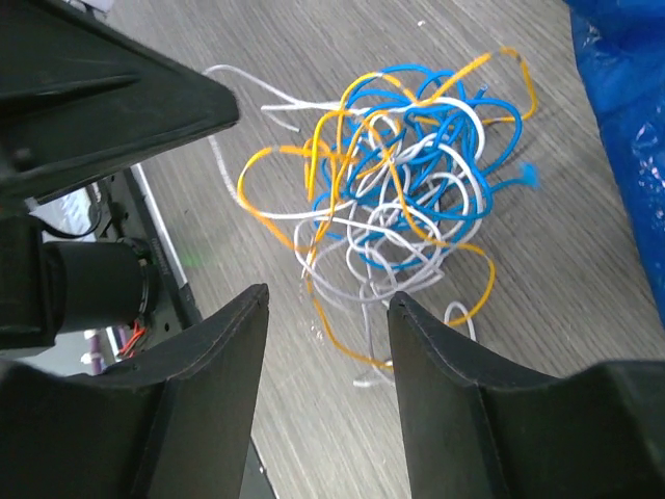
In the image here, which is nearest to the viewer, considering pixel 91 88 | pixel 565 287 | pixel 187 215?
pixel 91 88

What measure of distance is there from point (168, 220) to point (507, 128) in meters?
0.238

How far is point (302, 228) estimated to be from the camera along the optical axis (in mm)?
222

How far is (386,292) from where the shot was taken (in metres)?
0.191

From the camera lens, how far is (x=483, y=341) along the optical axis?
16.4cm

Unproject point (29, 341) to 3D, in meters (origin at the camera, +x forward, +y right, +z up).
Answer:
(0.223, -0.169, -0.051)

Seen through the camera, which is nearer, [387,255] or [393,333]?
[393,333]

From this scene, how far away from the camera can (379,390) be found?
0.193 metres

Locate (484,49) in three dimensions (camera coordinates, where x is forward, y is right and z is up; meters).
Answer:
(0.165, 0.061, 0.081)

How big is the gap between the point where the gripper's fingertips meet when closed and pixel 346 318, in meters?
0.059

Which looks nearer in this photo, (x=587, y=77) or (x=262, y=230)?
(x=587, y=77)

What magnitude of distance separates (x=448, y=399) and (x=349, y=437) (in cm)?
14.8

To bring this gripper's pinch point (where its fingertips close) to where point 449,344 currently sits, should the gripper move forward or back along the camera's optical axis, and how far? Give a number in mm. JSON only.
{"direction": "back", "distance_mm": 57}

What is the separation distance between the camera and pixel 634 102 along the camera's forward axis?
11.4cm

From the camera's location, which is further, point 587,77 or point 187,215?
point 187,215

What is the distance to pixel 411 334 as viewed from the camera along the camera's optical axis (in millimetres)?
105

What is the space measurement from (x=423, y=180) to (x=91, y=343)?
0.334m

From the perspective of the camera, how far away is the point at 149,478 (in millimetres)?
62

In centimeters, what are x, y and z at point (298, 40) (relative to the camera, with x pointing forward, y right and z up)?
(22.5, -2.0, 11.6)

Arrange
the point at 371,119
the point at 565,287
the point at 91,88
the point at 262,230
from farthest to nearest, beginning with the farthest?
the point at 262,230 → the point at 371,119 → the point at 565,287 → the point at 91,88

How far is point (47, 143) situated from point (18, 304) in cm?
13.8

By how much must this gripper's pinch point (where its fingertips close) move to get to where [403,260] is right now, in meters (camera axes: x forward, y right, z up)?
(0.036, 0.034, 0.013)

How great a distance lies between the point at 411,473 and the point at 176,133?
0.128 m

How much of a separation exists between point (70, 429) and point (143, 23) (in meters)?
0.367

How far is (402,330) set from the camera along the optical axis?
0.119 m

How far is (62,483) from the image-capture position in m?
0.043

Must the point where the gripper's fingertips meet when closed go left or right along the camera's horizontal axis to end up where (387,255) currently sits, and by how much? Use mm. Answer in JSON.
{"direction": "right", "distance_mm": 28}
